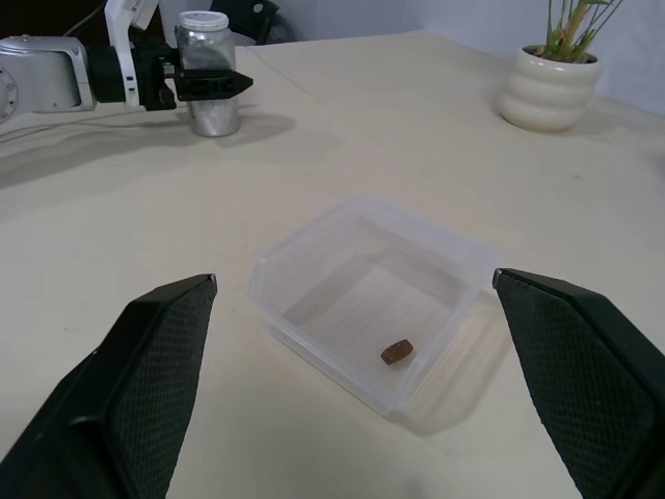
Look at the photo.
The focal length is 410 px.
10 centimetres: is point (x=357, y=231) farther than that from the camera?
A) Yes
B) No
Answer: A
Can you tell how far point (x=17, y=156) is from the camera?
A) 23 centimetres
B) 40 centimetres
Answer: B
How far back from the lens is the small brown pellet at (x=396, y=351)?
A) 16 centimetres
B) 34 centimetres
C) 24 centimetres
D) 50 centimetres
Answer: C
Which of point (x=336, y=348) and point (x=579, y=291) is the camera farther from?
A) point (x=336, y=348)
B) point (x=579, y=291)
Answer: A
